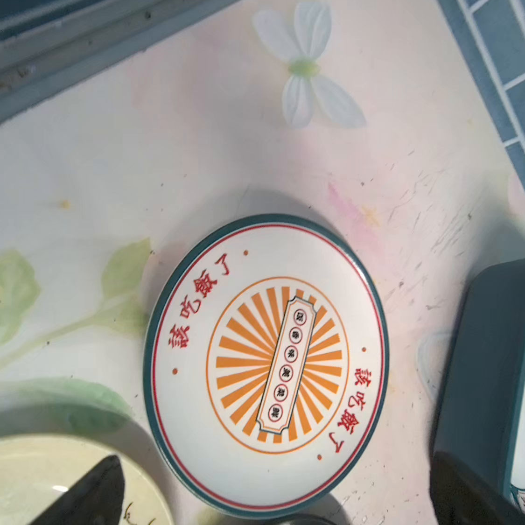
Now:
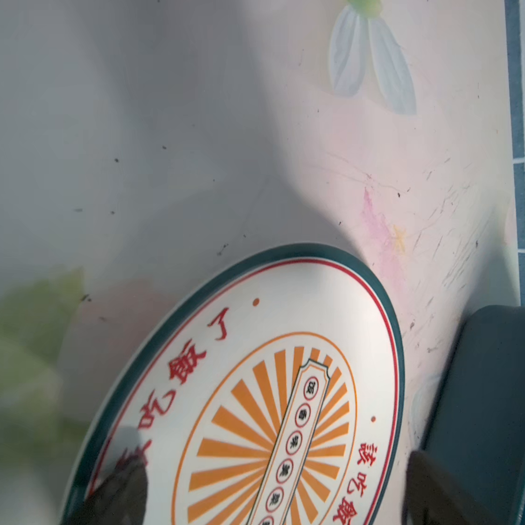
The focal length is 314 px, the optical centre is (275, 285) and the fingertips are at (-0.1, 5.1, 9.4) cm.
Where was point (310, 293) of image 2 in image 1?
[286, 249]
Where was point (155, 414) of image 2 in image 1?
[190, 311]
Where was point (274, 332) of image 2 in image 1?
[264, 275]
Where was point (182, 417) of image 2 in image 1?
[207, 318]
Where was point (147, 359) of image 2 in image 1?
[178, 276]
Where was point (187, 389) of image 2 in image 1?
[207, 301]
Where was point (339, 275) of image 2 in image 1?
[308, 237]
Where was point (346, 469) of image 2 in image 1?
[345, 388]
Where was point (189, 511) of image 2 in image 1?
[218, 381]
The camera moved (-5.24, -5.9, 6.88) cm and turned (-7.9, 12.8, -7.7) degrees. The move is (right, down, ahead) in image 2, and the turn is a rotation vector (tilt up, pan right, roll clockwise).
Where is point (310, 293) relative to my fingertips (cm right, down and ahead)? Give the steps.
In image 1: (286, 249)
Lens distortion: small
Corrected for the turn = (286, 249) rotated by (7.9, -12.8, 7.7) degrees = (223, 200)
Shift in y = 200 - 293 = -93 px
Pixels from centre = 200 - 285 = -85 px
Depth = (focal length * move down - pixels from centre * move ahead) / shift = (314 * (-5.9) - (-85) * 6.88) / (-93) = (-1852.6 - (-584.8)) / (-93) = -1267.8 / (-93) = 13.6 cm
Right of the camera = (x - centre x) * depth / focal length = (310 - 275) * 13.6 / 314 = 1.5 cm
Down from the camera = (y - centre y) * depth / focal length = (293 - 285) * 13.6 / 314 = 0.3 cm
Offset = (right, down, depth) - fingertips = (1.5, 0.3, 13.6) - (-0.1, 5.1, 9.4) = (1.6, -4.8, 4.2) cm
Between the fingers? no
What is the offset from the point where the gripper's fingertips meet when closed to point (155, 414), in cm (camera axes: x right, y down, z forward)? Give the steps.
In image 1: (190, 311)
Lens distortion: small
Corrected for the turn = (190, 311) rotated by (7.9, -12.8, 7.7) degrees = (108, 250)
Shift in y = 250 - 414 = -164 px
Pixels from centre = 250 - 285 = -35 px
Depth = (focal length * move down - pixels from centre * move ahead) / shift = (314 * (-5.9) - (-35) * 6.88) / (-164) = (-1852.6 - (-240.8)) / (-164) = -1611.8 / (-164) = 9.8 cm
Right of the camera ~ -3.7 cm
Down from the camera ~ 3.7 cm
Offset = (right, down, depth) - fingertips = (-3.7, 3.7, 9.8) - (-0.1, 5.1, 9.4) = (-3.6, -1.4, 0.4) cm
Between the fingers? maybe
